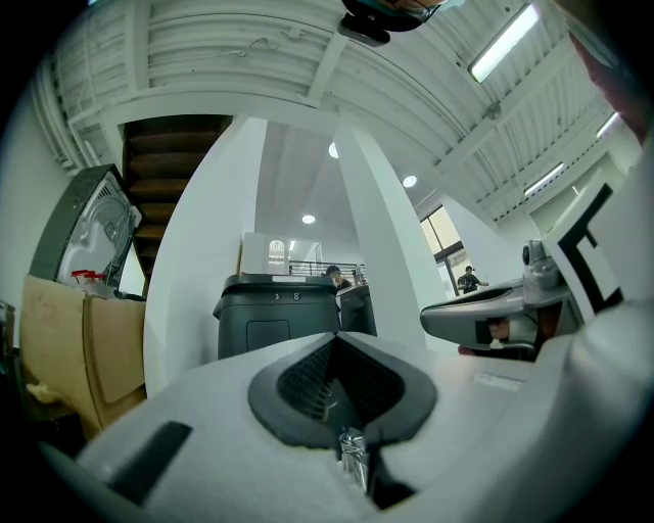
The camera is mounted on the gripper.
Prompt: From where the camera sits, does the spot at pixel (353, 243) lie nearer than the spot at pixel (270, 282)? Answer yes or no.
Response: No

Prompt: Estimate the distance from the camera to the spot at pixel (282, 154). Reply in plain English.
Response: It's 378.8 centimeters away.

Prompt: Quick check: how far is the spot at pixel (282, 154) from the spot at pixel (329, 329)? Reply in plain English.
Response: About 476.8 centimeters, straight-line.

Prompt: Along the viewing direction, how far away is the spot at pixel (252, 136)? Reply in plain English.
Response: About 126.7 centimeters from the camera.

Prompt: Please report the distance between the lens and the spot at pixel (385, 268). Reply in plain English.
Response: It's roughly 59.7 centimeters from the lens.

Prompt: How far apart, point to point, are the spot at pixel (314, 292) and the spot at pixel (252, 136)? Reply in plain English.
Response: Around 174.1 centimeters, point to point.

